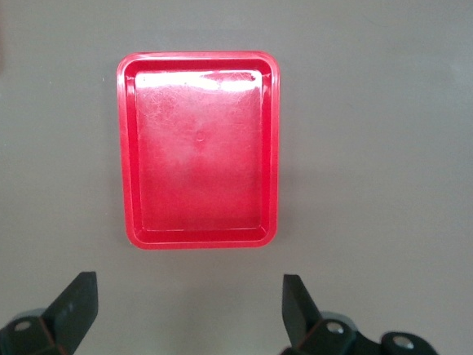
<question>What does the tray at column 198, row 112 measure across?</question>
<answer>0.261 metres</answer>
